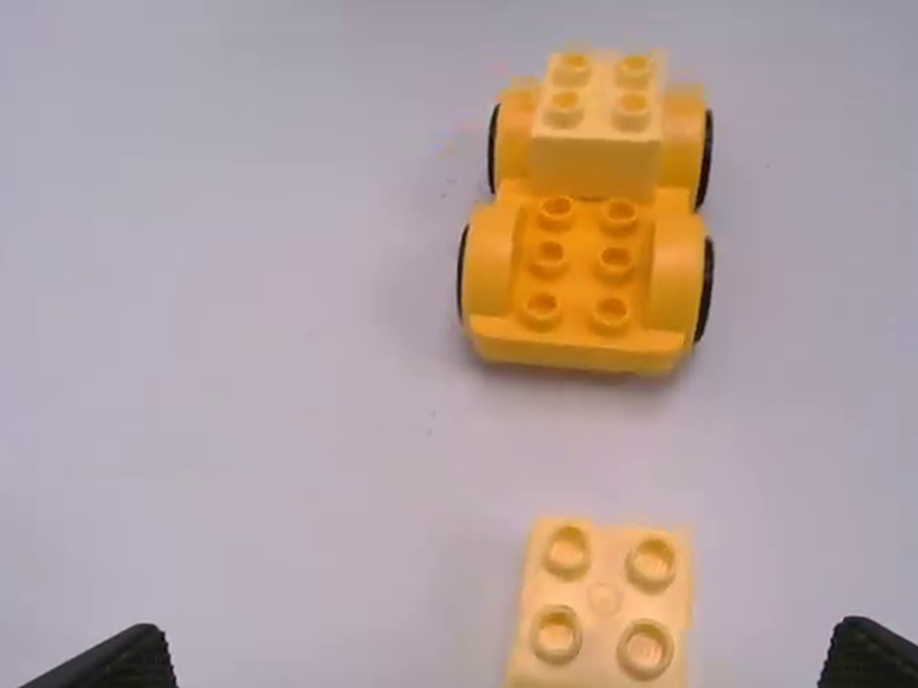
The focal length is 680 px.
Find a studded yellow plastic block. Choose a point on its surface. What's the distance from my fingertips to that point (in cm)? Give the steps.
Where the fingertips would meet: at (500, 661), depth ≈ 9.5 cm
Studded yellow plastic block: at (595, 676), depth ≈ 11.9 cm
Ahead = object depth − fingertip depth = 11.9 − 9.5 = 2.4 cm
Right of the fingertips ≈ 1.7 cm
Down from the fingertips ≈ 1.2 cm
Distance = √(ahead² + right² + down²) = √(2.4² + 1.7² + 1.2²) = 3.2 cm
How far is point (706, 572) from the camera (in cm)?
14.9
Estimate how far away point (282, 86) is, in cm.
24.8
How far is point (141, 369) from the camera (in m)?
0.19
